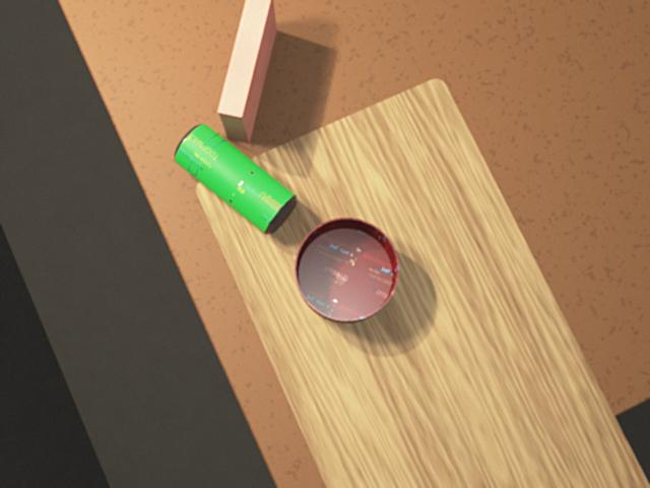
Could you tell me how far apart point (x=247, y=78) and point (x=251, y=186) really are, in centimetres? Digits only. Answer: 11
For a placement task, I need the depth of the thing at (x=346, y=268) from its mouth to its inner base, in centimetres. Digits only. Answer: 4
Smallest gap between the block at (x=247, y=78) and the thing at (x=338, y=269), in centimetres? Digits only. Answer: 13
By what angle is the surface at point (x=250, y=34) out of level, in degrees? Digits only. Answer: 0
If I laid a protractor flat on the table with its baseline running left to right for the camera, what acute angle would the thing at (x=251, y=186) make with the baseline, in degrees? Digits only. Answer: 39
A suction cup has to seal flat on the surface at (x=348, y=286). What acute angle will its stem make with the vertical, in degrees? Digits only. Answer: 0
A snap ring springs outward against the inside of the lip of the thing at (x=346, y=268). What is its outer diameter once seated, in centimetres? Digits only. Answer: 10
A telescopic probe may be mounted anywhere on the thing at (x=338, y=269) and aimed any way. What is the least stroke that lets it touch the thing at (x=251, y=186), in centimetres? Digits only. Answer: 3
